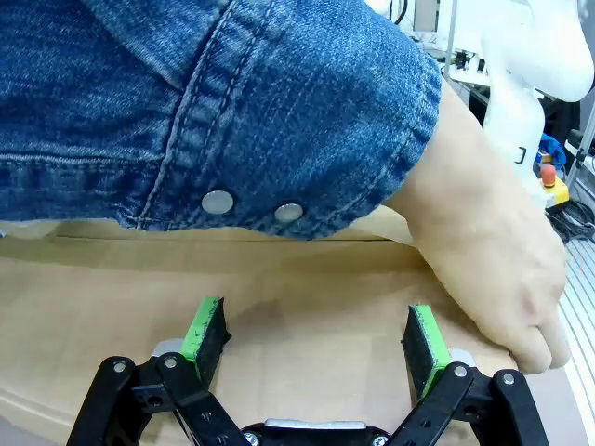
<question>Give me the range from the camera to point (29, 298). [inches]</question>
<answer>5.8</answer>
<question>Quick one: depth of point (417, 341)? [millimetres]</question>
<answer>115</answer>
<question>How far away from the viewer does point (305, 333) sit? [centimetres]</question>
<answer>14.1</answer>
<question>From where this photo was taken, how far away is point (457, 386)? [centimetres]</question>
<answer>8.3</answer>
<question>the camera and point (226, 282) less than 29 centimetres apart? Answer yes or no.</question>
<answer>Yes</answer>
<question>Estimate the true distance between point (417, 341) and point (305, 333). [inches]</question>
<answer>1.9</answer>
